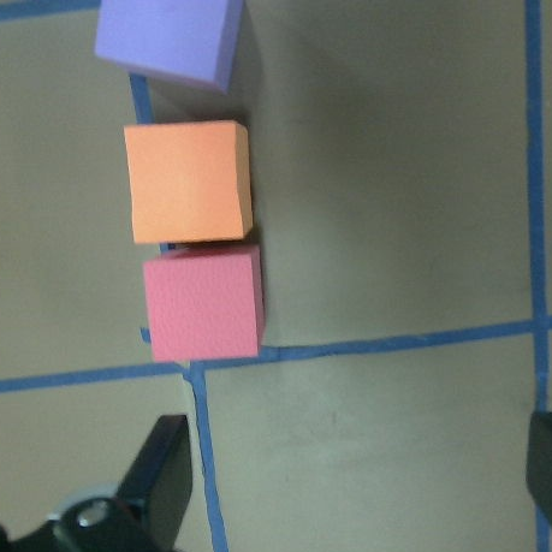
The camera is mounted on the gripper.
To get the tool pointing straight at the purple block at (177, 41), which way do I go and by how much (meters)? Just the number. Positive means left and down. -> [0.08, -0.13]
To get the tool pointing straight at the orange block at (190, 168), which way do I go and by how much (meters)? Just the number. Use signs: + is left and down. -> [0.08, -0.07]
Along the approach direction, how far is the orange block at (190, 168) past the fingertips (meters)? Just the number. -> 0.15
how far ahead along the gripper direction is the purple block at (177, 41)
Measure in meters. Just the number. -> 0.15
